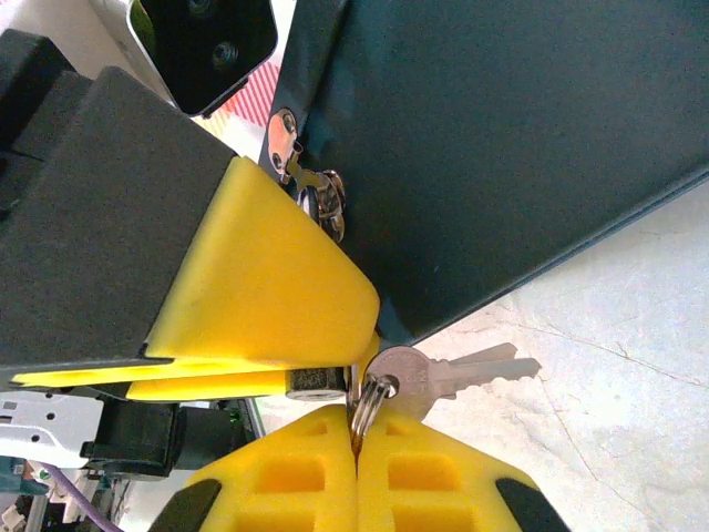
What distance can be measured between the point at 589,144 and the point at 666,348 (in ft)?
0.494

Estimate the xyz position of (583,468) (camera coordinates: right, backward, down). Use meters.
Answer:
(0.098, -0.181, 0.084)

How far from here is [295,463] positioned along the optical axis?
0.235 ft

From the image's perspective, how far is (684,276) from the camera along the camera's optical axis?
16.9 cm

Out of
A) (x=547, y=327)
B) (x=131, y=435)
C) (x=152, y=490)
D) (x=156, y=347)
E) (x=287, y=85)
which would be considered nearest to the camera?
(x=156, y=347)

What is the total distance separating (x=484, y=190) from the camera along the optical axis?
0.245 ft

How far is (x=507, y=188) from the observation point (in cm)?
7.0

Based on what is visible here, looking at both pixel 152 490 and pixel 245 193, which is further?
pixel 152 490

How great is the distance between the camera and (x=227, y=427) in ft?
1.484

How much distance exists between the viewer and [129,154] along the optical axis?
68mm

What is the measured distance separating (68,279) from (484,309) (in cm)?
22.0

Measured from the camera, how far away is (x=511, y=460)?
0.684 feet

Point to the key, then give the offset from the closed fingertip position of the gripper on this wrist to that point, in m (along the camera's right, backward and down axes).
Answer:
(442, 371), offset (0.019, -0.004, -0.012)

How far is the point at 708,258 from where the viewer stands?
16.4 cm

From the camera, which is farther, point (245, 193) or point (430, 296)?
point (430, 296)

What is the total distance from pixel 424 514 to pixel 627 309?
165 millimetres

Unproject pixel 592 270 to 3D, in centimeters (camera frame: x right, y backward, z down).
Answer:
(11.3, -20.0, 0.2)

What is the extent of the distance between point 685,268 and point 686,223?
0.062 ft
